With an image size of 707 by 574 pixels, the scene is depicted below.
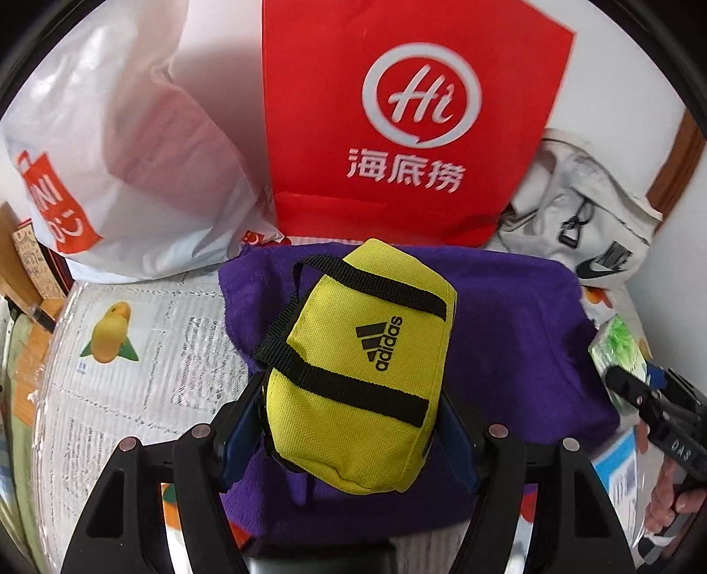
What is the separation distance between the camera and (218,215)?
200mm

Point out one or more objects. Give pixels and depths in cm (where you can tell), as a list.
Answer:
- white Miniso plastic bag (119, 172)
- red paper bag (407, 119): 15.9 cm
- tissue pack (619, 345)
- purple towel (522, 318): 23.7 cm

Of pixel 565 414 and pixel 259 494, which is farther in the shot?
pixel 565 414

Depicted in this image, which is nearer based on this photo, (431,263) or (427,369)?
(427,369)

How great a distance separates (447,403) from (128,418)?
8.94 inches

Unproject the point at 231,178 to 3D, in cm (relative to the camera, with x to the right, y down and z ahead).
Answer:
(-9.9, -10.8, 19.5)

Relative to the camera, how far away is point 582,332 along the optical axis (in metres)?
0.210

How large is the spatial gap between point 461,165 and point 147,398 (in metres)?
0.314

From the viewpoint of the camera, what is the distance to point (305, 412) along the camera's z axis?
87 millimetres

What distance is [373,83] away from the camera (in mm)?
136

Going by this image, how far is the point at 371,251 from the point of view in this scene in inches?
4.91

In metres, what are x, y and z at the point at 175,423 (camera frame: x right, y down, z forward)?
(-0.128, 0.086, 0.158)

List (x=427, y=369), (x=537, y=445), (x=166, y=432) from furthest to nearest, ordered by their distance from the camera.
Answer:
(x=166, y=432) → (x=427, y=369) → (x=537, y=445)

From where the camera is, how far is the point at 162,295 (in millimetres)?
211

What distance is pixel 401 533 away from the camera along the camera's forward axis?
0.405 ft

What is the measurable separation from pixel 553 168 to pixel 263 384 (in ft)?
1.037

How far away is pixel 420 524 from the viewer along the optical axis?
0.128 metres

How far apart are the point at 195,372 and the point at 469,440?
19.2cm
